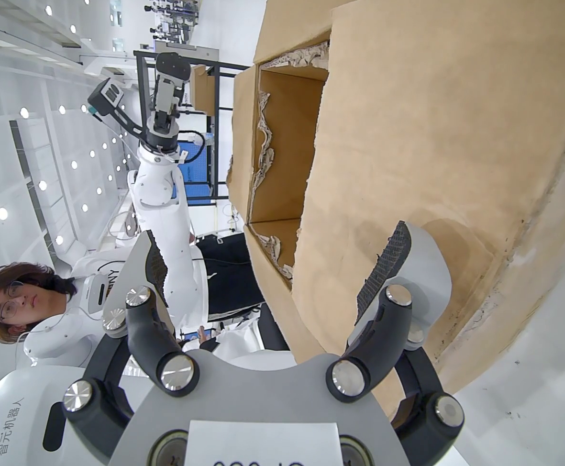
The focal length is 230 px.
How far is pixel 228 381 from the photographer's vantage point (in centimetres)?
6.3

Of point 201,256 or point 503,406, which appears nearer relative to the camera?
point 503,406

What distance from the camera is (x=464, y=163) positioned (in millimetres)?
91

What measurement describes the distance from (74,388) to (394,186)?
0.493 feet

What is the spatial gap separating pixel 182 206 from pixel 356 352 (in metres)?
0.501

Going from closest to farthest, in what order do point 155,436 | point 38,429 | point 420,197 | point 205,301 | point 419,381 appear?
1. point 155,436
2. point 419,381
3. point 420,197
4. point 38,429
5. point 205,301

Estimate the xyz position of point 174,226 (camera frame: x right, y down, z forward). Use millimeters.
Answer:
(-242, -15, 496)

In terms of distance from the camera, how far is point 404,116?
104 mm

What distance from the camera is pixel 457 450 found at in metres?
0.251

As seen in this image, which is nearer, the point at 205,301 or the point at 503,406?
the point at 503,406

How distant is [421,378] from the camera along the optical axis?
76 mm

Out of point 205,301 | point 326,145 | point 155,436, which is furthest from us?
point 205,301

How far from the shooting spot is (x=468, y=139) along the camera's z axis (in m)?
0.087

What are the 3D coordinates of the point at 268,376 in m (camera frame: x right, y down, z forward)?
(-0.004, 0.039, 0.064)

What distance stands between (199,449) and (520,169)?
128 mm

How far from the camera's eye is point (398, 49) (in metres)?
0.097

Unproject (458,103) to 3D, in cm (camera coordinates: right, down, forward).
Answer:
(7.0, -5.2, 8.6)

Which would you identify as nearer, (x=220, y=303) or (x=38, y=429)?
(x=38, y=429)

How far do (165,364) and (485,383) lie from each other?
31.1cm

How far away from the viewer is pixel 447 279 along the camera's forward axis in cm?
7.5

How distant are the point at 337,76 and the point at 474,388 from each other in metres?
0.325

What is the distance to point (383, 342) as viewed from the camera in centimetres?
6.7

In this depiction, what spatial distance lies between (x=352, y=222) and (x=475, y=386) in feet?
0.803
